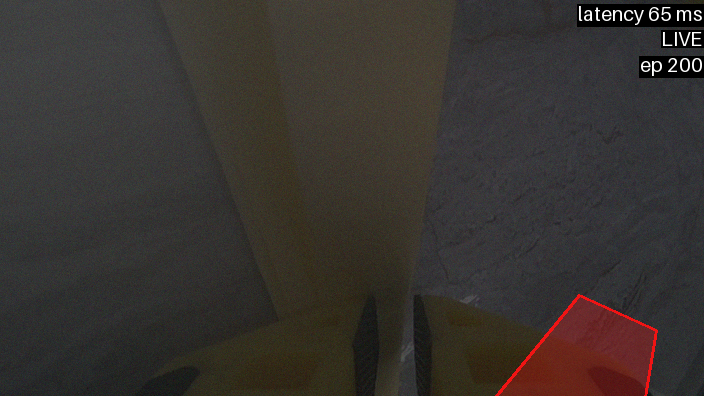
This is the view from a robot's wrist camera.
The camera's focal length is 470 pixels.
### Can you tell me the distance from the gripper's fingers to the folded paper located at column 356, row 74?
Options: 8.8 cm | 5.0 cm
5.0 cm

